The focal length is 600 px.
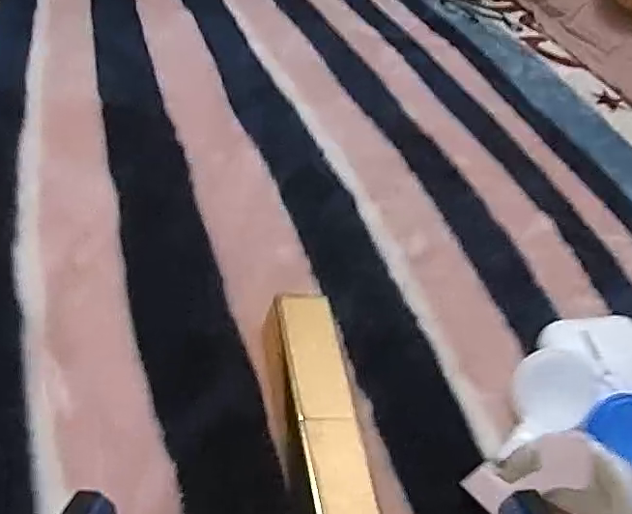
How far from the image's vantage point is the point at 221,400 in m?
0.17

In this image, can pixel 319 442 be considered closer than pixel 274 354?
Yes

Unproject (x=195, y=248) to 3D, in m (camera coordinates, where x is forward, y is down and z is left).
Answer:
(0.213, -0.003, 0.044)

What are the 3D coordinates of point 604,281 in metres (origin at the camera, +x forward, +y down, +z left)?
(0.267, 0.009, -0.141)

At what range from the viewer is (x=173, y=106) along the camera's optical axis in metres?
0.28

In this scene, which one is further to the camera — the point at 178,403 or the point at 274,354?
the point at 274,354

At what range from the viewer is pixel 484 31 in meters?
0.51

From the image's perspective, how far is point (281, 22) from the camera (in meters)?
0.40

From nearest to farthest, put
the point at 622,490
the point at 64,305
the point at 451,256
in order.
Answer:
the point at 622,490 < the point at 64,305 < the point at 451,256

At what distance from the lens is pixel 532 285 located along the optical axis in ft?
0.82

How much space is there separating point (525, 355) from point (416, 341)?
47 mm

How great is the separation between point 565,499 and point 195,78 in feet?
0.89

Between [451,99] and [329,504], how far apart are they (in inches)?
11.70

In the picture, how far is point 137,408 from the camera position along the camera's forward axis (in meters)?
0.16

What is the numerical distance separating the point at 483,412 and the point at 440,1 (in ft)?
1.55

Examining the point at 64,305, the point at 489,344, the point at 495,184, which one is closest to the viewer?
the point at 64,305

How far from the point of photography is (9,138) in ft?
0.79

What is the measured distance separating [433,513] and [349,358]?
0.193ft

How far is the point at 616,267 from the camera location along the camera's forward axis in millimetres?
280

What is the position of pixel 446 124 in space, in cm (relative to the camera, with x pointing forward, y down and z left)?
(33.9, -8.0, -7.7)

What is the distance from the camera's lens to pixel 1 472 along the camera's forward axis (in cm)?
13.4

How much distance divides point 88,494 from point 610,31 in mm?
587
